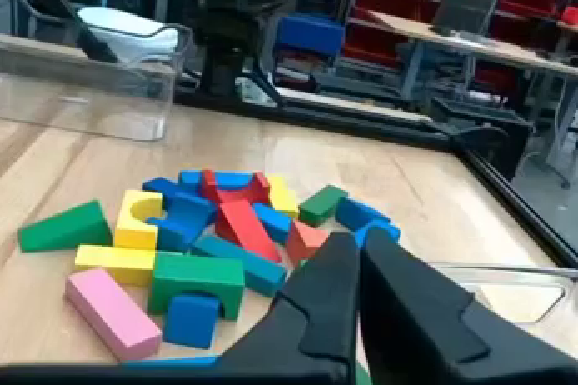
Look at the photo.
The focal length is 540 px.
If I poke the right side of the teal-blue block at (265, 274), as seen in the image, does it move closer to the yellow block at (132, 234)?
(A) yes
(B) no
(A)
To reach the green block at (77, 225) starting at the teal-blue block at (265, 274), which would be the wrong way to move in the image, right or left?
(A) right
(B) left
(A)
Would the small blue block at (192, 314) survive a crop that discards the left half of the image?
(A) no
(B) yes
(A)
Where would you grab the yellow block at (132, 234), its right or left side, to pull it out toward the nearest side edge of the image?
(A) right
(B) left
(B)
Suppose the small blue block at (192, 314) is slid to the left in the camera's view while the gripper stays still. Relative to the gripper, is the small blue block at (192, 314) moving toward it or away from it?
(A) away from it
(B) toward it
(A)
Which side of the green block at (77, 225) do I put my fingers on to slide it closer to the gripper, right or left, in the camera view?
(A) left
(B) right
(A)
